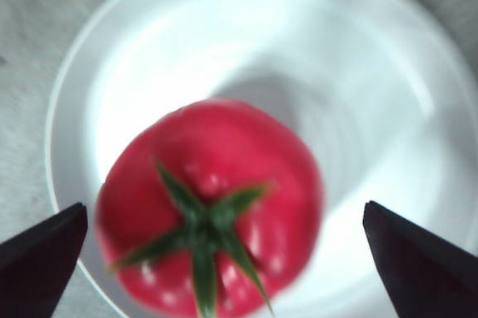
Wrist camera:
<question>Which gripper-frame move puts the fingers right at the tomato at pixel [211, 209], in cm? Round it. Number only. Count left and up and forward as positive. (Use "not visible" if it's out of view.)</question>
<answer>0, 1, -1</answer>
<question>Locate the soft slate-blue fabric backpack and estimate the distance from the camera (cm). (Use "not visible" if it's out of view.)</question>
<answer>not visible</answer>
